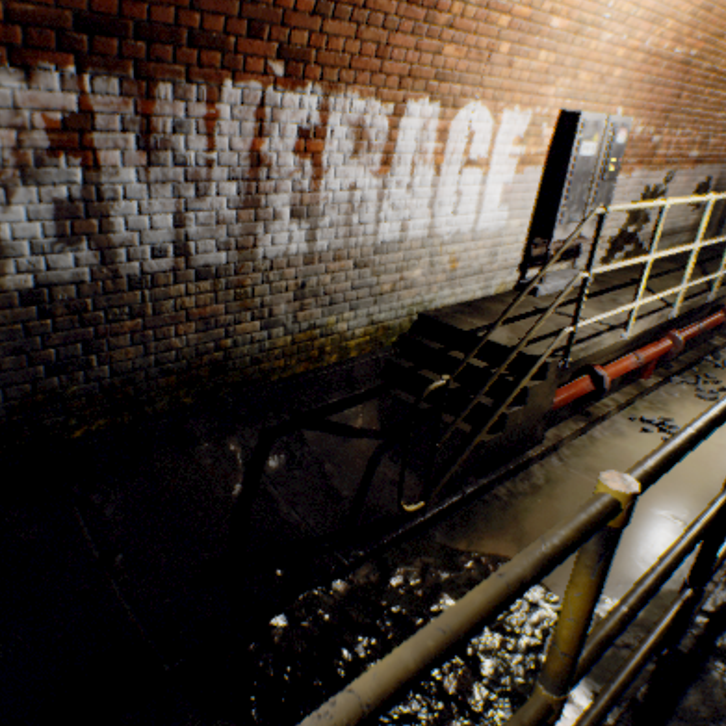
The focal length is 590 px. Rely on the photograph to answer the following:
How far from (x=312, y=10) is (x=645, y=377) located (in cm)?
553

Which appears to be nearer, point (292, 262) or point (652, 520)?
point (292, 262)

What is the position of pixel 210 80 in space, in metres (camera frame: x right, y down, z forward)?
(-0.91, -1.67, 3.49)

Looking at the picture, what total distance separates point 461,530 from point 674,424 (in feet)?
10.5

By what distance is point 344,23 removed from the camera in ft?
12.9

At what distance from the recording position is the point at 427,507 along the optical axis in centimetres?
442

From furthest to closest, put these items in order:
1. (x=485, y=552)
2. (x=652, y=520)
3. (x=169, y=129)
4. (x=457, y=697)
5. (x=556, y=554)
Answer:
(x=652, y=520)
(x=485, y=552)
(x=169, y=129)
(x=457, y=697)
(x=556, y=554)

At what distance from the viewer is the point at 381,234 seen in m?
5.10

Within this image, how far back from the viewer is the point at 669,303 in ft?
23.2

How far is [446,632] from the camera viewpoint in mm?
720

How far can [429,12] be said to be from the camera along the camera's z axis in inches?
172

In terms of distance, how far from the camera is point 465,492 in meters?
4.66

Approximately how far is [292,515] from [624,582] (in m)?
2.30

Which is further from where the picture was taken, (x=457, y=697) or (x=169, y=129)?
(x=169, y=129)

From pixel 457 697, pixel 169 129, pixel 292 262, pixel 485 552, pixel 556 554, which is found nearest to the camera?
pixel 556 554

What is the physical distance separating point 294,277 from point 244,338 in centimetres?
62

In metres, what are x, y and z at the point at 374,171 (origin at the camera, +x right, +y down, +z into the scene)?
(0.08, -1.52, 4.76)

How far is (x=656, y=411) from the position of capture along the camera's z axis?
6.70 m

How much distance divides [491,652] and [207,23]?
3855 millimetres

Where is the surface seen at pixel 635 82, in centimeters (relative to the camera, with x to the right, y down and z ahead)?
(311, -321, 704)

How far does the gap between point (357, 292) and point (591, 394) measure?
266cm

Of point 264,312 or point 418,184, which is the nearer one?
point 264,312

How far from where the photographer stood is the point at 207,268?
13.1ft
